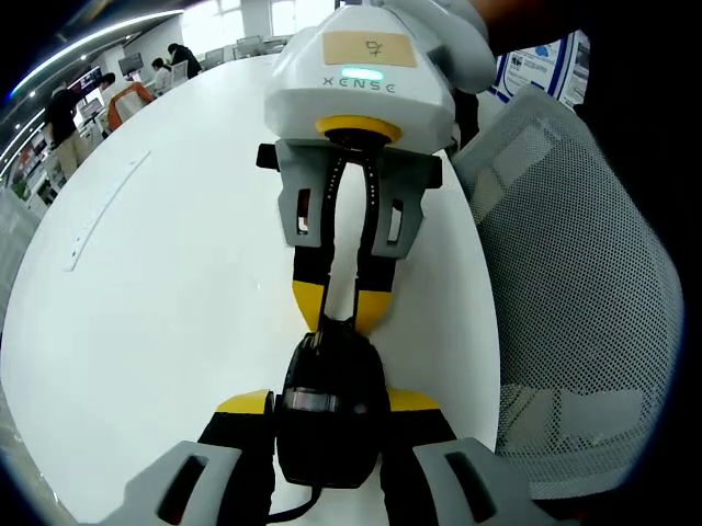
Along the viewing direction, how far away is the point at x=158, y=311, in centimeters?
Approximately 17.7 cm.
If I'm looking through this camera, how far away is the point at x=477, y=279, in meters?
It's about 0.204 m away.
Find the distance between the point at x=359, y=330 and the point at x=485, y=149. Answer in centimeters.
It's about 31.5 cm.
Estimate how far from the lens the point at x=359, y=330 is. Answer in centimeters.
Depth: 16.5 cm.
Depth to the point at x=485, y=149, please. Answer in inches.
Somewhere near 10.0 in.
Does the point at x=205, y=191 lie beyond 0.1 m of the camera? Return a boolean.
true
